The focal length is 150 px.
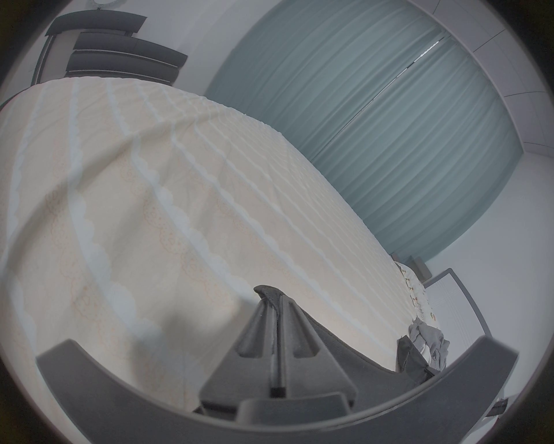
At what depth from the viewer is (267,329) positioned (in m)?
0.061

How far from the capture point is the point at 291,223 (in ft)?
0.861

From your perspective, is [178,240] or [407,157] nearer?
[178,240]

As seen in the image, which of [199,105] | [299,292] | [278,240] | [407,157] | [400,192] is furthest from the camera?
[400,192]

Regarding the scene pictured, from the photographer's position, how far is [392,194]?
1189mm

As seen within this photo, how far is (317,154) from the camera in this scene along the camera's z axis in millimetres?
1313

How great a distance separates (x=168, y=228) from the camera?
114mm

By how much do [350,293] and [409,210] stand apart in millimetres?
1517

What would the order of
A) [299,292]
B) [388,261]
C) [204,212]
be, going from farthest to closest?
[388,261]
[299,292]
[204,212]

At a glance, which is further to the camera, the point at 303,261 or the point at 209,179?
the point at 303,261

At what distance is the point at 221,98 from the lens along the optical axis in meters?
1.480

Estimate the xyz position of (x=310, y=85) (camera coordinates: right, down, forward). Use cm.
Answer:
(32.1, -128.4, 108.1)

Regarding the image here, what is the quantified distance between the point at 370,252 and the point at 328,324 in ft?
1.782

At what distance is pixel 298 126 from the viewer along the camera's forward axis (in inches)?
50.26

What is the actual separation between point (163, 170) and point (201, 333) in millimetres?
167

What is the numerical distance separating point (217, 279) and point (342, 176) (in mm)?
1439

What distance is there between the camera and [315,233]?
0.305m

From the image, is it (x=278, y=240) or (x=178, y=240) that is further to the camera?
(x=278, y=240)

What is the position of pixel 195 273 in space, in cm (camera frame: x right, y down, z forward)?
(-6.6, 4.2, 10.8)

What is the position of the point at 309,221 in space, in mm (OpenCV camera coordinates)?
(72, -1, 322)

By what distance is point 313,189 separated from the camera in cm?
53.8

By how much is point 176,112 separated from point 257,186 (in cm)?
24.3

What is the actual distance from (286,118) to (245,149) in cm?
126.3
